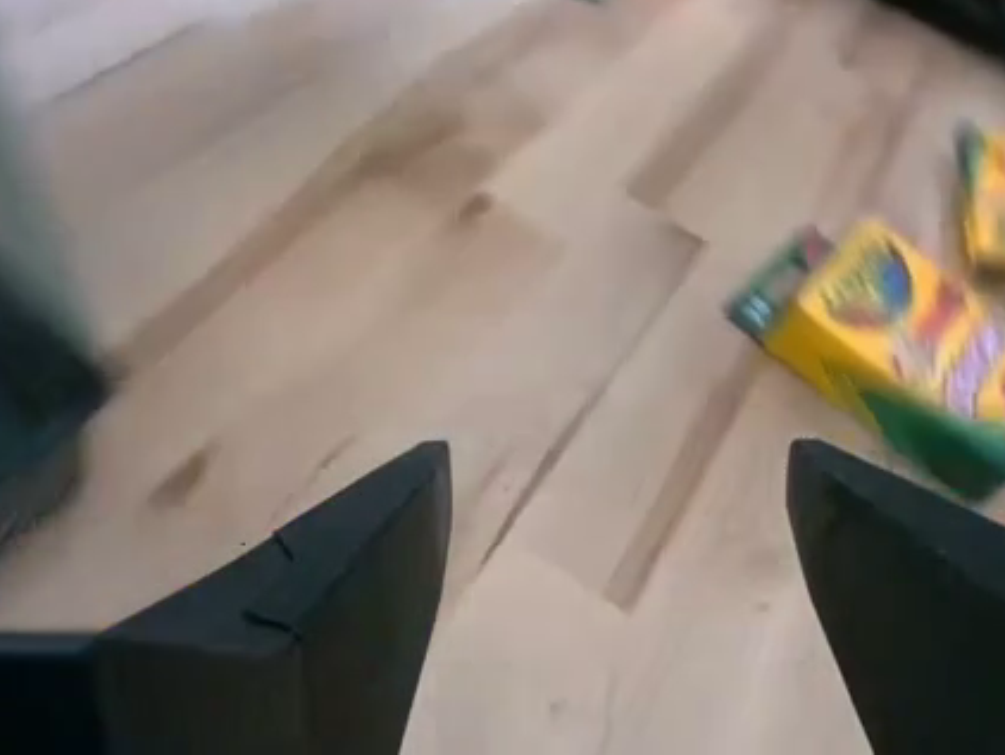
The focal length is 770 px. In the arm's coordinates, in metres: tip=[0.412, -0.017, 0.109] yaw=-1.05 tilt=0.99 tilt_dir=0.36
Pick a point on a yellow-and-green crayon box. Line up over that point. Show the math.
Yellow-and-green crayon box: pixel (865, 317)
Going straight down, the gripper lands at: (487, 666)
Error right in the picture: about 0.129 m
Error up in the picture: about 0.122 m
Picture right, in the arm's axes = (cos(yaw), sin(yaw)) = (cos(-1.05), sin(-1.05)) = (0.498, -0.867)
Picture up, in the arm's axes = (-sin(yaw), cos(yaw)) = (0.867, 0.498)
Move = error right * picture right + error up * picture up = 0.129 * (0.498, -0.867) + 0.122 * (0.867, 0.498) = (0.170, -0.051) m
Target = tip + move = (0.412, -0.017) + (0.170, -0.051) = (0.582, -0.068) m
Distance to move = sqrt(0.170^2 + (-0.051)^2) = 0.177 m
Lined up to begin with (within 0.02 m)? 0.177 >= 0.02, so no
